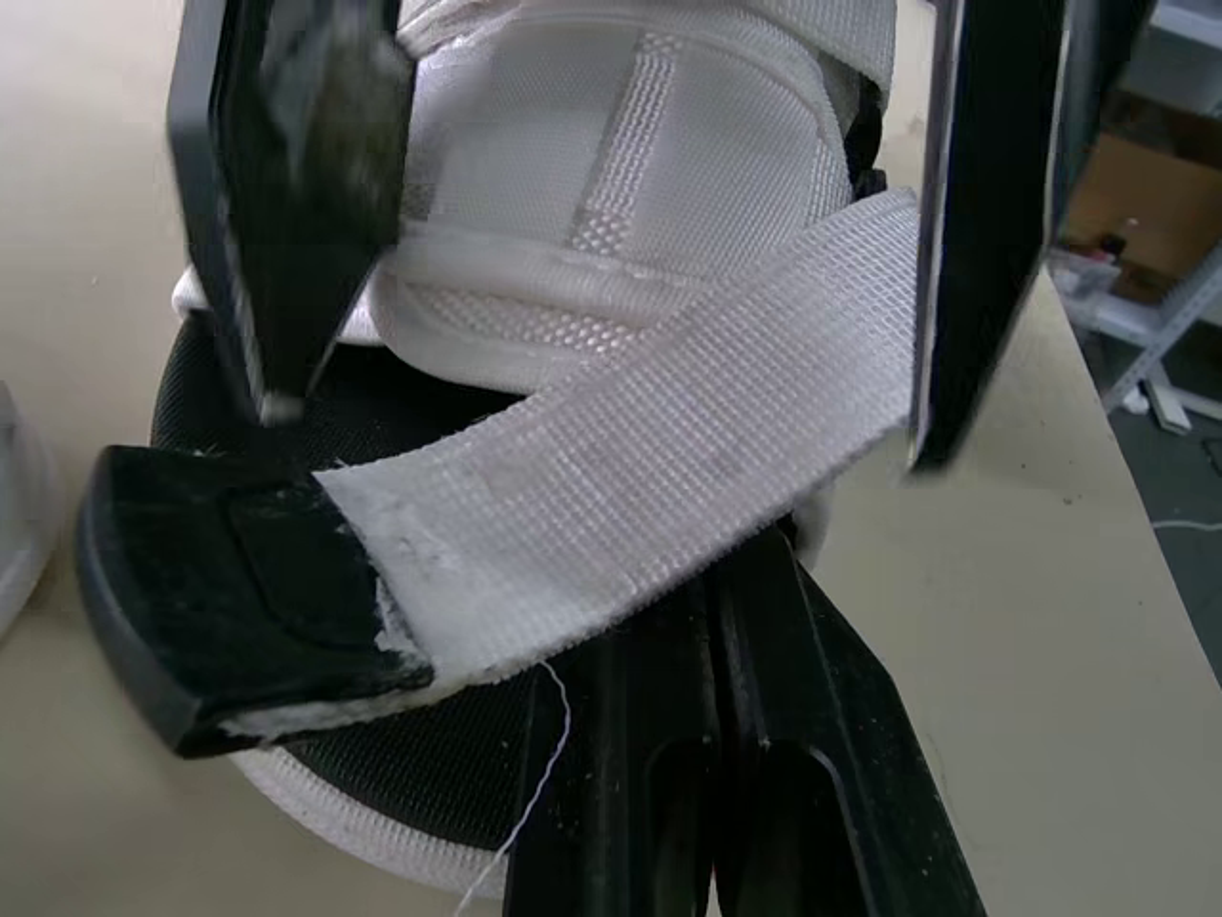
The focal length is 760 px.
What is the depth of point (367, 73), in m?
0.075
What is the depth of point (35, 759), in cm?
9.8
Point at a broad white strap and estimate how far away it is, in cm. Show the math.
Position in the image: (524, 533)
Opposite edges: (616, 354), (717, 555)
Size in the image = sqrt((717 - 616)^2 + (555 - 354)^2) = 225 px
Physical size: about 1.9 cm
Distance = focal length * physical size / size in the image = 760 * 1.9 / 225 = 6.4 cm
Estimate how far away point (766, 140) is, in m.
0.092
